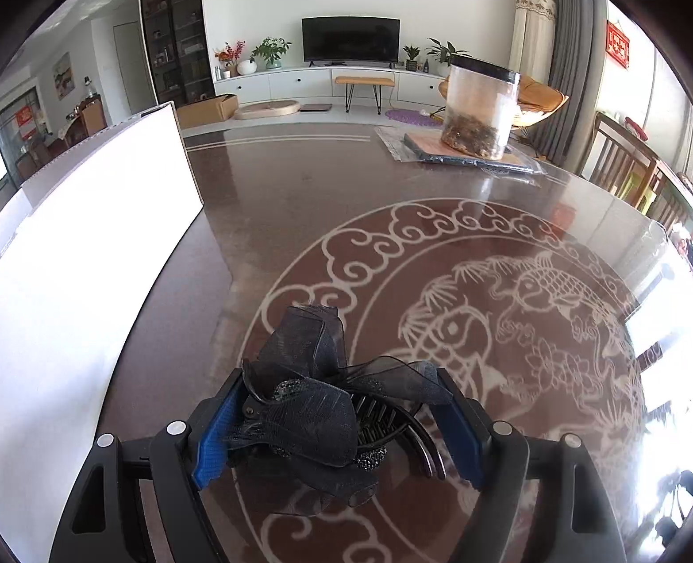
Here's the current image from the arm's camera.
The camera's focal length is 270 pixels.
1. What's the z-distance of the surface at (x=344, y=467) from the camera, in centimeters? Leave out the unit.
7.3
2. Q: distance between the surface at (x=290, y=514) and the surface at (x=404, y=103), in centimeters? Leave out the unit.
275.4
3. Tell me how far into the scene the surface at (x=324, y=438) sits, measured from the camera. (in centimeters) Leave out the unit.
7.5
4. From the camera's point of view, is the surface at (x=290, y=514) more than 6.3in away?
no
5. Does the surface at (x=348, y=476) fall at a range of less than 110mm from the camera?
yes
